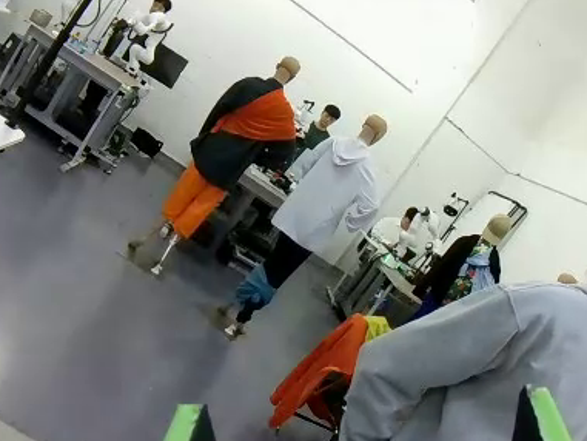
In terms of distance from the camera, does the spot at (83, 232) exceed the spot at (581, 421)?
yes
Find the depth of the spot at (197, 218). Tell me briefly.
Depth: 3.73 m.
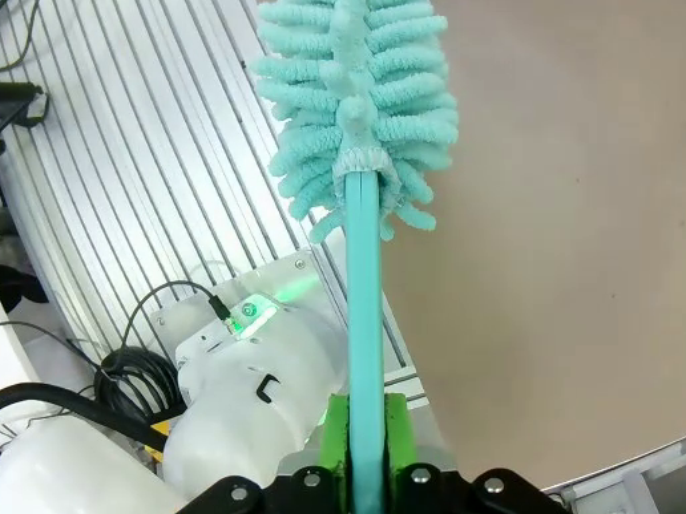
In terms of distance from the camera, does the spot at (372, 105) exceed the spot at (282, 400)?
no
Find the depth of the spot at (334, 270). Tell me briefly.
Depth: 0.54 m.
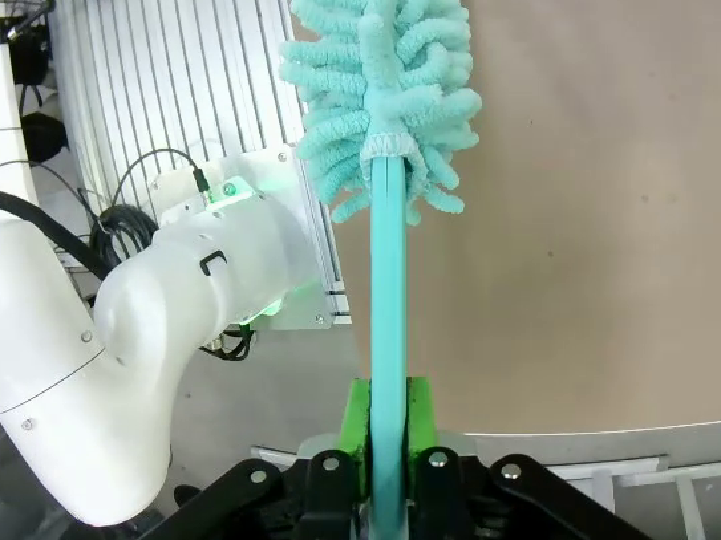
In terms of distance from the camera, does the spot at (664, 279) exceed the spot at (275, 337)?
no
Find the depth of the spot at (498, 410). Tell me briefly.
Depth: 0.43 m.
